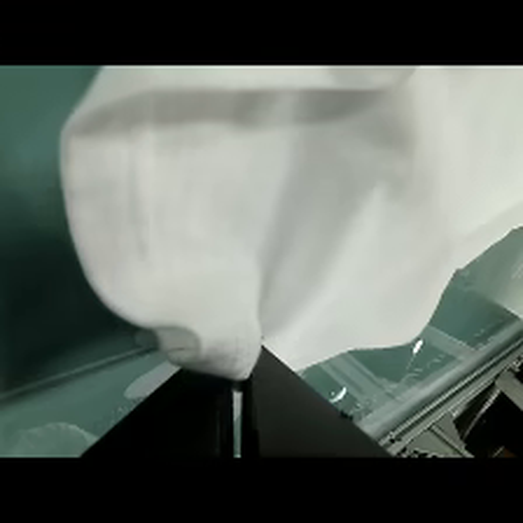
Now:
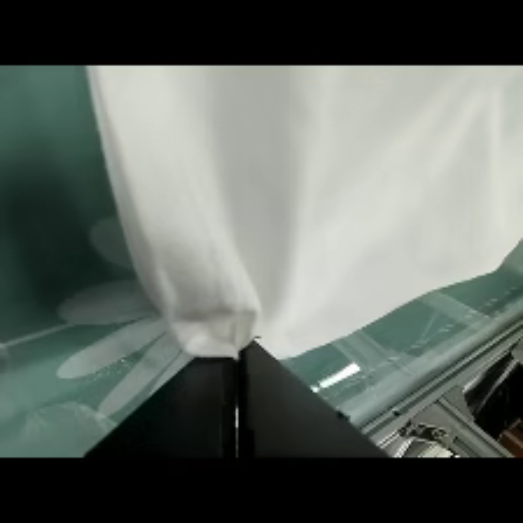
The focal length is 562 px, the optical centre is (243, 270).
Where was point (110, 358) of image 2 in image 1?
moved
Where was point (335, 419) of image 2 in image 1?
on the gripper
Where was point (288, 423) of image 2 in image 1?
on the gripper
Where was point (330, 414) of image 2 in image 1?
on the gripper
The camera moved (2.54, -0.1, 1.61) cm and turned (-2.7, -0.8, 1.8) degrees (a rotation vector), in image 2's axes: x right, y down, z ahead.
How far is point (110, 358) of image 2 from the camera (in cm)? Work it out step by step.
Same point in image 1: it moved, so can't triangulate
Depth by eye ~ 14.7 cm
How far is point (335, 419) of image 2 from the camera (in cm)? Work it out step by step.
Same point in image 1: it moves with the camera, so can't triangulate
Depth by eye ~ 11.1 cm
